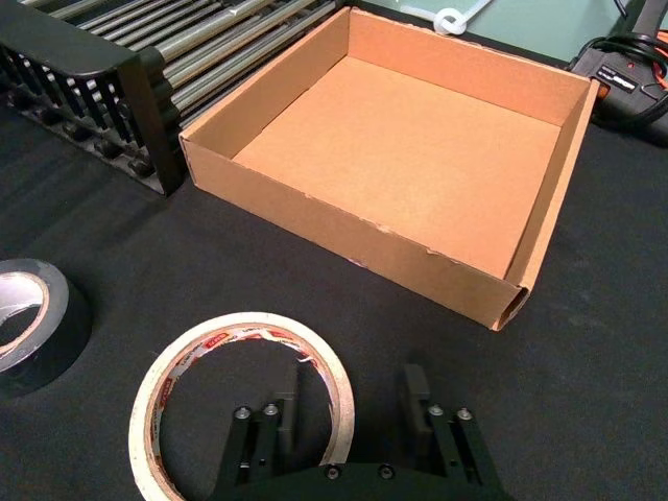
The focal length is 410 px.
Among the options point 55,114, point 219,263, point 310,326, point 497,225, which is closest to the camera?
point 310,326

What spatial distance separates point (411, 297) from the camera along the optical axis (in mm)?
216

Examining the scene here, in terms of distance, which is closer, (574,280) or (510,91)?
(574,280)

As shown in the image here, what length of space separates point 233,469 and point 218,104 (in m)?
0.201

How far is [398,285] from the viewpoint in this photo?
0.723ft

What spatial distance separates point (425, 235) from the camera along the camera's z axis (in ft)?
0.791

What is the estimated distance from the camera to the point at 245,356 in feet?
0.635

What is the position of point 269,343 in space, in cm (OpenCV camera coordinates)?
(-3.2, 4.2, 19.8)

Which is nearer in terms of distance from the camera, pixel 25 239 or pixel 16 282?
pixel 16 282

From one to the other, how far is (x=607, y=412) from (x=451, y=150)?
0.183m

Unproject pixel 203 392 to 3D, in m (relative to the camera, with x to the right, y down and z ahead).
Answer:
(-0.060, 0.061, 0.183)

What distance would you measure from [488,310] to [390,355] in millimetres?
52

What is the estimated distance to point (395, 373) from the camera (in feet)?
0.628

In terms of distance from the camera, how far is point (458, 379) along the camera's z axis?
0.625 ft

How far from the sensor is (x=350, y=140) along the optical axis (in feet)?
0.953

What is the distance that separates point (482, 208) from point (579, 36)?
0.222 metres

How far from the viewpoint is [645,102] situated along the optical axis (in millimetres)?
287

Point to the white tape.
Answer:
(242, 401)
